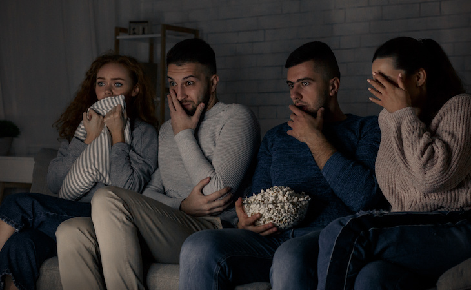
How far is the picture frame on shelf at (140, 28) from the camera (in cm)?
436.3
